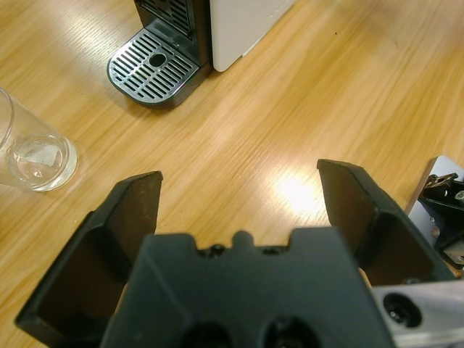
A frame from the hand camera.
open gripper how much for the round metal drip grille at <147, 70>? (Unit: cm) 8.1
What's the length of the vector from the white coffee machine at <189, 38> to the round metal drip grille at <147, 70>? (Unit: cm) 5.8
